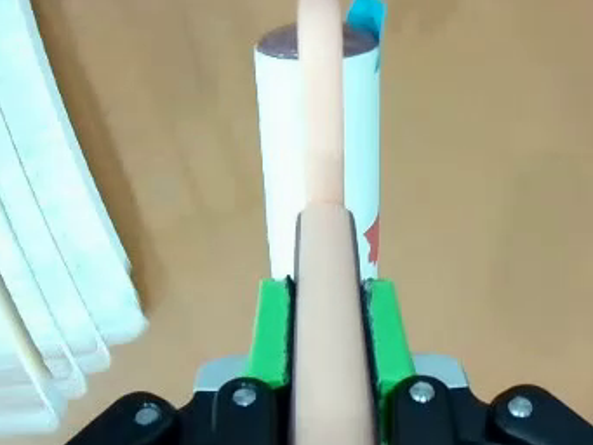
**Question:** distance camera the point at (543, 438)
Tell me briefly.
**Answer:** Roughly 98 mm.

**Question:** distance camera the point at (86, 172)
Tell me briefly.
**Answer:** Roughly 477 mm.

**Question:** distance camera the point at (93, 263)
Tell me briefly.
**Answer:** Roughly 519 mm.

